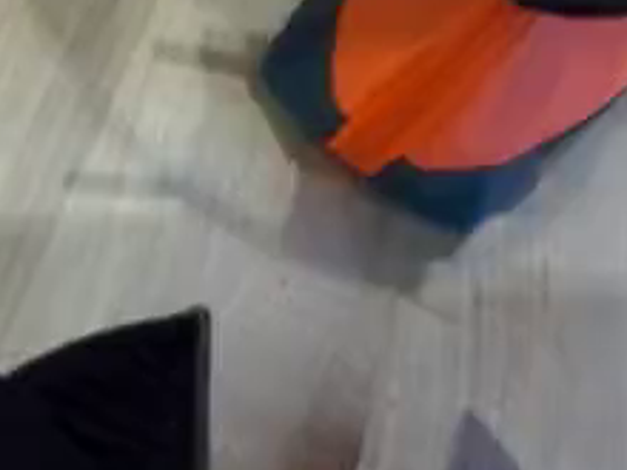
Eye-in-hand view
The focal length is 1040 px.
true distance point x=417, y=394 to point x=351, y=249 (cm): 4.3
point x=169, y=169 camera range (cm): 27.4
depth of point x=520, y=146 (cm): 27.7
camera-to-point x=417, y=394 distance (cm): 27.3
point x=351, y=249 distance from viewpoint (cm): 28.6
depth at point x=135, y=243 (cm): 25.9
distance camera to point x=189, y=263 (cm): 26.3
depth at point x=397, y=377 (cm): 27.3
